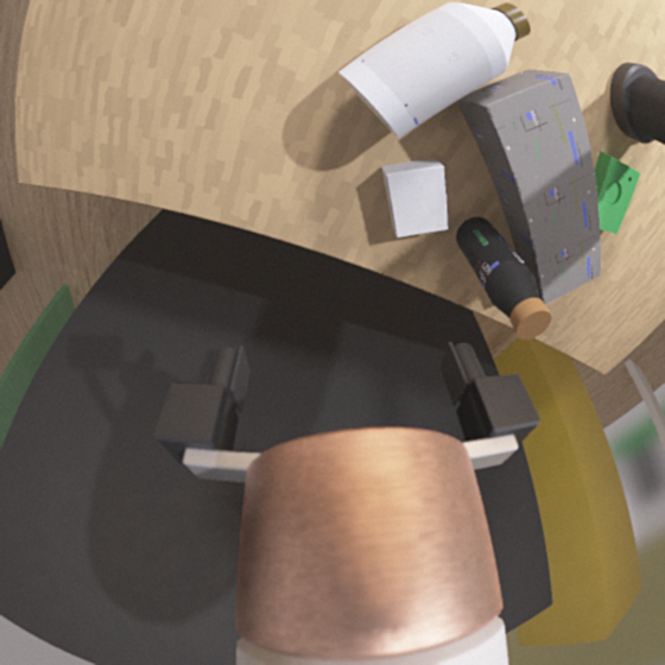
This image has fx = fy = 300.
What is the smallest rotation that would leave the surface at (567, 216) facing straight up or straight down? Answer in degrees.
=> 0
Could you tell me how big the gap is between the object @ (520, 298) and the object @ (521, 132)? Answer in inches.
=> 0.7
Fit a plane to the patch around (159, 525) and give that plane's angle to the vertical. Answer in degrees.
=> 0
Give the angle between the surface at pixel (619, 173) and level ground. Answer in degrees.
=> 1
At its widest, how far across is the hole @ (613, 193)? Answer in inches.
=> 1.2
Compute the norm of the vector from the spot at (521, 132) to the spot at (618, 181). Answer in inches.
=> 6.7
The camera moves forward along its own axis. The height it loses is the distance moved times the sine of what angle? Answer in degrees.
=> 43
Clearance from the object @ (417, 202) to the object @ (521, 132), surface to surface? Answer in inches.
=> 1.6
